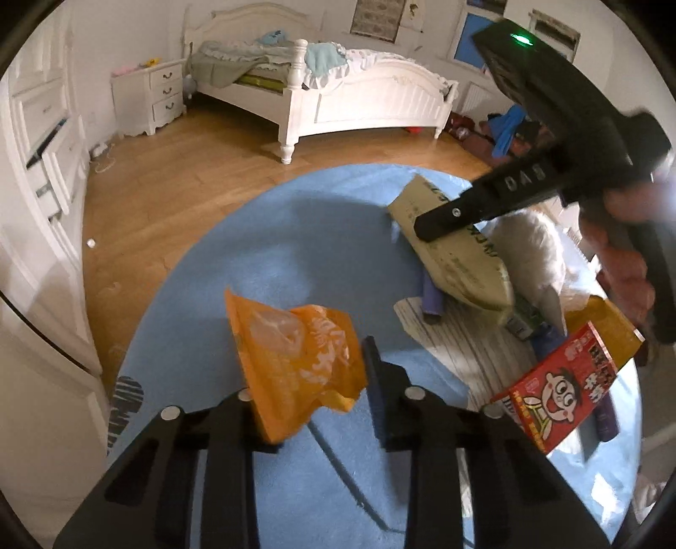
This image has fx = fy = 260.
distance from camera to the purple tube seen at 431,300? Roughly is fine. 6 inches.
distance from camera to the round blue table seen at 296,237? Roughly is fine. 7 inches.
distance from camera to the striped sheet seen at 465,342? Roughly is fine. 6 inches.
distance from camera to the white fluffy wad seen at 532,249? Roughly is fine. 5 inches.
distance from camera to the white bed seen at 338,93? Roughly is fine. 46 inches.
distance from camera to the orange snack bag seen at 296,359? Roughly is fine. 4 inches.
